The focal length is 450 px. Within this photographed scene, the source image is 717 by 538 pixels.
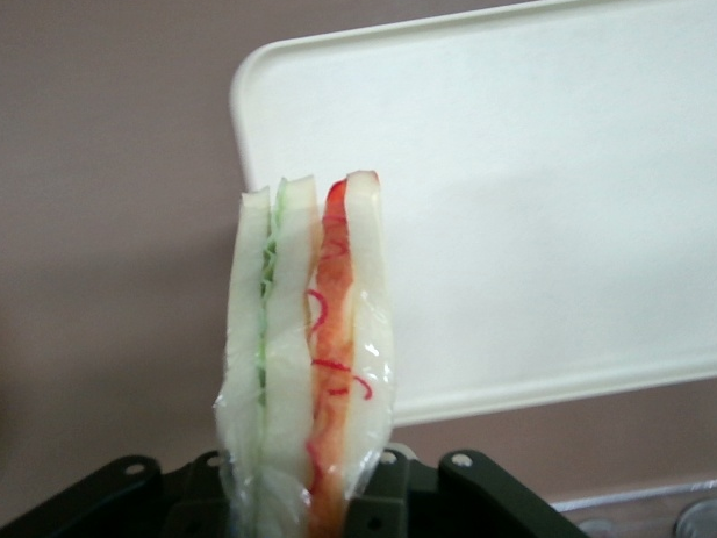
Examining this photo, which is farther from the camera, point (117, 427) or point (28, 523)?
point (117, 427)

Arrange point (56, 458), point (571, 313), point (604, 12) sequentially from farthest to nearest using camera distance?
point (56, 458) > point (571, 313) > point (604, 12)

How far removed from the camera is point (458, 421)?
0.34m

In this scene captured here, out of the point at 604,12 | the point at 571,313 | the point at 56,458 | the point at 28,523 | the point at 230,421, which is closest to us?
the point at 28,523

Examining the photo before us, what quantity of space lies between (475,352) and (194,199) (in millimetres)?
224

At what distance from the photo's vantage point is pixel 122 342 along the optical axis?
324 mm

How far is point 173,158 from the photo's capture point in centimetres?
29.5

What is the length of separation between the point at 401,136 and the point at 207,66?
0.13 meters

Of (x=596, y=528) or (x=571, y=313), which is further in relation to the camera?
(x=596, y=528)

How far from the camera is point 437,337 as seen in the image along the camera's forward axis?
12.76 inches

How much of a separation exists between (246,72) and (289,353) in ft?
0.73

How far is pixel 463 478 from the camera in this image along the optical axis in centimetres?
10.6

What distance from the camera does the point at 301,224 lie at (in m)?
0.15

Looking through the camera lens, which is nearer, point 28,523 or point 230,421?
point 28,523

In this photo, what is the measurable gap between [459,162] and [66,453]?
0.36 meters

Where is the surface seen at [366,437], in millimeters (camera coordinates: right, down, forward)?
(2, 42, 112)

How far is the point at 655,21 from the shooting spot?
280 mm

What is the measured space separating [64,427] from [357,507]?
0.34 metres

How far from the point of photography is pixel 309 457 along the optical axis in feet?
0.34

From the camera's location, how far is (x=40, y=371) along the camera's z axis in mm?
329

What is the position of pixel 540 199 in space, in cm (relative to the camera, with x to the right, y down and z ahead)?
(12.3, -4.7, 30.3)

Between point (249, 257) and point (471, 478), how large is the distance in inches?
3.65

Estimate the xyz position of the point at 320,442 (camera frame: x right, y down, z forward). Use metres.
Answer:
(-0.009, 0.041, 0.106)
